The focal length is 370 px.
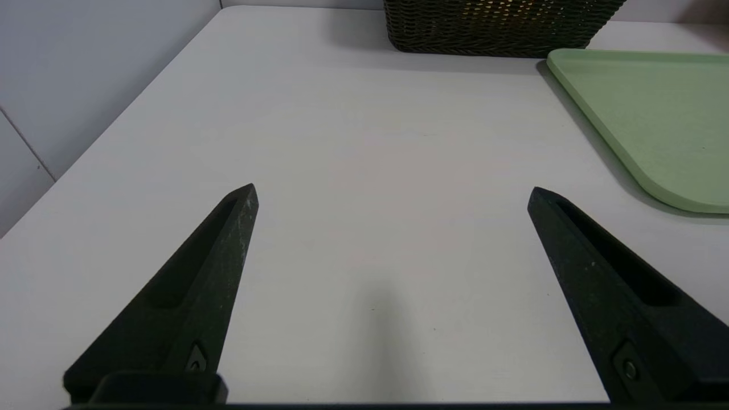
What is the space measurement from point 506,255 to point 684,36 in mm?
545

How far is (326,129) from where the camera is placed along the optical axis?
1.054ft

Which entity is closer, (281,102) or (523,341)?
(523,341)

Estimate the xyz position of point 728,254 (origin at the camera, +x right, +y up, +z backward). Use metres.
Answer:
(0.230, -0.030, -0.230)

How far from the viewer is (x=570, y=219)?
0.105 meters

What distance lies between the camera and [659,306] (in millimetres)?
79

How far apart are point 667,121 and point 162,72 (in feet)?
1.679

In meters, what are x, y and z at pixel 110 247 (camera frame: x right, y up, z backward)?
(-0.155, -0.025, -0.223)

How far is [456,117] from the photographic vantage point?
1.118 ft

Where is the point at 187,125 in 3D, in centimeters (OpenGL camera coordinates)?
(-15.4, 7.2, -32.0)

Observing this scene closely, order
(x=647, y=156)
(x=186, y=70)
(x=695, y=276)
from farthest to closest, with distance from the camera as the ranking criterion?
(x=186, y=70)
(x=647, y=156)
(x=695, y=276)

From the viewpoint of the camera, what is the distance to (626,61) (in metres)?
0.435

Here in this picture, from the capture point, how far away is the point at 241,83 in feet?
1.242

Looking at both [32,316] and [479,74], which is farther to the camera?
[479,74]

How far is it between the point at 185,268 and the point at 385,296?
134mm

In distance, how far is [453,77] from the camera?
0.402 meters

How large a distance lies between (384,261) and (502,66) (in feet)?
1.060

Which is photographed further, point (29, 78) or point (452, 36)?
point (452, 36)

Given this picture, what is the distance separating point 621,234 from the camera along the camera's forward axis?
24.1cm

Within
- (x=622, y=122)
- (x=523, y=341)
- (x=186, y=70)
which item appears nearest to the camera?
(x=523, y=341)

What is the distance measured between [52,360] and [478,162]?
28.9 centimetres

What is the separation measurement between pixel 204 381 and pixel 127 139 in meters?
0.310

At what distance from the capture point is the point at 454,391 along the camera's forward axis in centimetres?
16.8
